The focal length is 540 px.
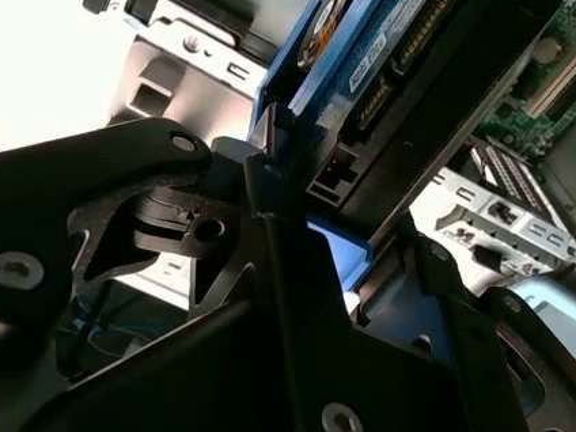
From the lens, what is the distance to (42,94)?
479 millimetres

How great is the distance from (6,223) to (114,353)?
1940 mm

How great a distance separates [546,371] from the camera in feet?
0.355

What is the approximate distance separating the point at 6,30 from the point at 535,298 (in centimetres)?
54.7

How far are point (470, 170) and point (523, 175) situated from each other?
0.435ft

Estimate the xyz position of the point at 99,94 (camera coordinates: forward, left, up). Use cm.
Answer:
(47.5, 16.7, 10.8)

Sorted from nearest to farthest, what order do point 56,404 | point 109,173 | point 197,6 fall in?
point 56,404 → point 109,173 → point 197,6

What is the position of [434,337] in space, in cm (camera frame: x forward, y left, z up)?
(10.1, -2.7, -2.3)

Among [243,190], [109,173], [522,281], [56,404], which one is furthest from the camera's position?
[522,281]

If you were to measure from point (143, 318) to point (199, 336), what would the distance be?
68.59 inches

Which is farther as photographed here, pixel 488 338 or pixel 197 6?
pixel 197 6

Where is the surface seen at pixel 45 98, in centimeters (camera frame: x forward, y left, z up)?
(48.0, 21.8, 10.6)

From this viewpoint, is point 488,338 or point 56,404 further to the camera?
point 488,338

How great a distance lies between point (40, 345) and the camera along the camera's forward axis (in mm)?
68

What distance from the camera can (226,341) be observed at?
3.05 inches

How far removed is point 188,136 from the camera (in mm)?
112

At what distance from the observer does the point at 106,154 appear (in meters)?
0.094

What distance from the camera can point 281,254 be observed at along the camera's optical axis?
3.54 inches

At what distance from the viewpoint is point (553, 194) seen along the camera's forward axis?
0.426 meters

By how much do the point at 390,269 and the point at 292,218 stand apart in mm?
39

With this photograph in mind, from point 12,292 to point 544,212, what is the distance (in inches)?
14.22

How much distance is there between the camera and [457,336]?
0.316 ft

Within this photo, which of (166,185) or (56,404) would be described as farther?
(166,185)
